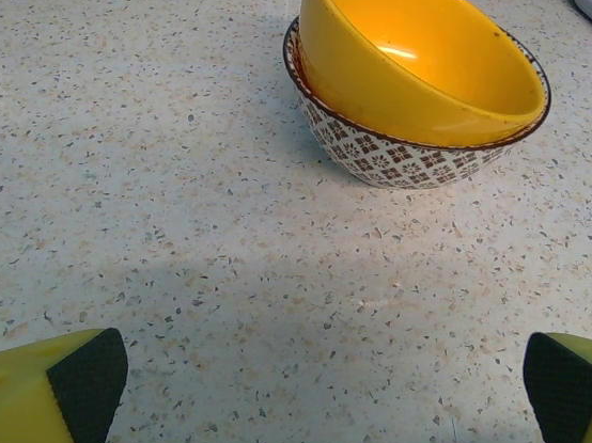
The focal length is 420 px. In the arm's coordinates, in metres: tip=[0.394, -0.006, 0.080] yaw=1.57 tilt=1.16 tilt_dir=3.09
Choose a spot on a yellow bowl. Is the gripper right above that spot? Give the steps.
Yellow bowl: at (481, 84)
Going straight down, the gripper lands at: (299, 420)
Offset right in the image ≈ 0.078 m
Offset up in the image ≈ 0.140 m
Image right, in the arm's axes = (cos(yaw), sin(yaw)) = (cos(1.57), sin(1.57)) = (0.001, 1.000)
Image up, in the arm's axes = (-sin(yaw), cos(yaw)) = (-1.000, 0.001)
Move = offset right × image right + offset up × image up = 0.078 × (0.001, 1.000) + 0.140 × (-1.000, 0.001) = (-0.140, 0.078) m
Goal = tip + move = (0.394, -0.006) + (-0.140, 0.078) = (0.254, 0.072) m
Length of the move = √((-0.140)² + 0.078²) = 0.160 m
Lined up (within 0.02 m)? 0.160 ≥ 0.02, so no
